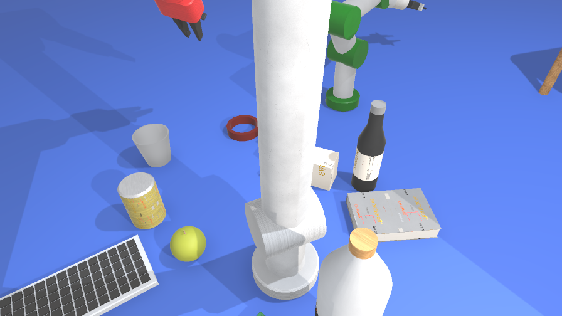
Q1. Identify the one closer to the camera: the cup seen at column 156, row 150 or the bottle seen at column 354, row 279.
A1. the bottle

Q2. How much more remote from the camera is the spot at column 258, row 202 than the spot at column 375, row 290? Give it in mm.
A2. 172 mm

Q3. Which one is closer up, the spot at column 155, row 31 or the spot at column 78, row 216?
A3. the spot at column 78, row 216

